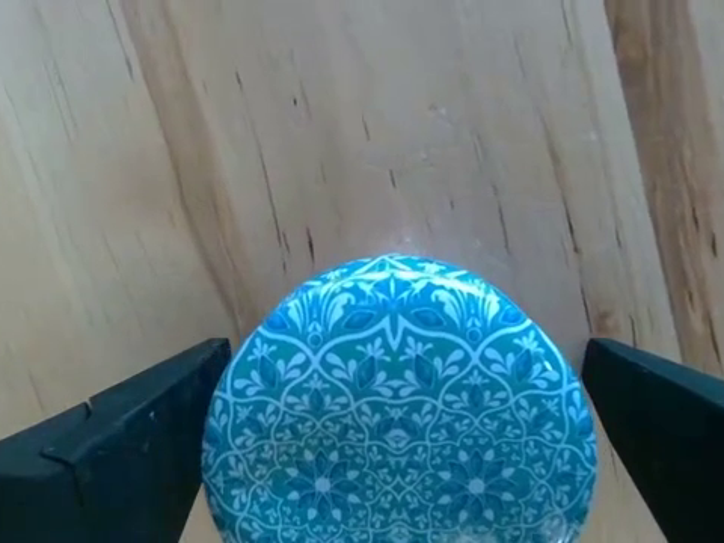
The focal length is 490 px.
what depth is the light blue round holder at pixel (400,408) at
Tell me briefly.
Estimated at 2.9 inches.

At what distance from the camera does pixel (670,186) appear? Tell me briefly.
Roughly 3.8 inches from the viewpoint.

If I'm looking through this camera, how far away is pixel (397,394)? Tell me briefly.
2.9 inches, roughly.

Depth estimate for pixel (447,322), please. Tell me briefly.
2.8 inches from the camera.

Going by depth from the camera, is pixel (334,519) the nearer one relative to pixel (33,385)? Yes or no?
yes

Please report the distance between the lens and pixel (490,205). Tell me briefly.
The camera is 3.9 inches from pixel (490,205).

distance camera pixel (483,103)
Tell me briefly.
Close to 3.8 inches.

